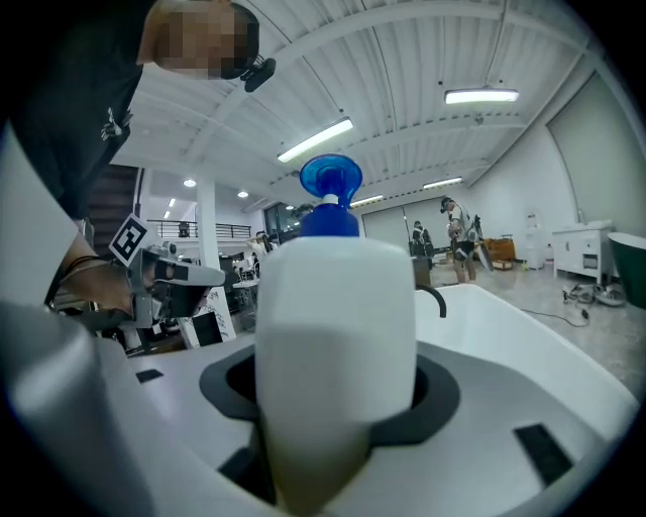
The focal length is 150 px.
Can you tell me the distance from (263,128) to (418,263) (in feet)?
9.021

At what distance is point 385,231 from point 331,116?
16.179ft

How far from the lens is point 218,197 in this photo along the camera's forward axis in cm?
680.8

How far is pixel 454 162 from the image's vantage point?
9.585ft

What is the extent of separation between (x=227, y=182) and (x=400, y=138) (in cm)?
313.9

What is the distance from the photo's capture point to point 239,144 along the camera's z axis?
1.830 metres

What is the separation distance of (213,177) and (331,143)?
6.813ft

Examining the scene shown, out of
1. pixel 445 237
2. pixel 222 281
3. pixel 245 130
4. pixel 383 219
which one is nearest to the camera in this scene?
pixel 222 281

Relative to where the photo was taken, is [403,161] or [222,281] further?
[403,161]

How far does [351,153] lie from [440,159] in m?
2.451

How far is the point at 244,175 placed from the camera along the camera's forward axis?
2603 millimetres

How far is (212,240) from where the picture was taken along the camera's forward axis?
1.952 meters

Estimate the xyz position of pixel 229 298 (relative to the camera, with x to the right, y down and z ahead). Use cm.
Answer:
(-169.3, 69.1, 238.1)

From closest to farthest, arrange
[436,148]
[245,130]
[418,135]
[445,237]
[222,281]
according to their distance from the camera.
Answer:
[222,281] → [245,130] → [418,135] → [436,148] → [445,237]

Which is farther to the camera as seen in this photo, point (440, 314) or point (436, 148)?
point (436, 148)

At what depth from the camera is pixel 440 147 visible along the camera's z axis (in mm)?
2398

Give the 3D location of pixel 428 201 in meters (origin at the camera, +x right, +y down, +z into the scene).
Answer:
(3.832, -2.158, 4.886)

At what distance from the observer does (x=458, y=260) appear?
1809 mm

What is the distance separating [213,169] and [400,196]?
5.913 meters

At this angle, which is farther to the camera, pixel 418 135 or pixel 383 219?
pixel 383 219

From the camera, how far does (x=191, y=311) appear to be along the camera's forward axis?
0.627 feet

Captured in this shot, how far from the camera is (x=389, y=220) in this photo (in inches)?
227.90

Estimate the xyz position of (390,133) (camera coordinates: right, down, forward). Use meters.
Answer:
(1.096, -2.144, 2.061)
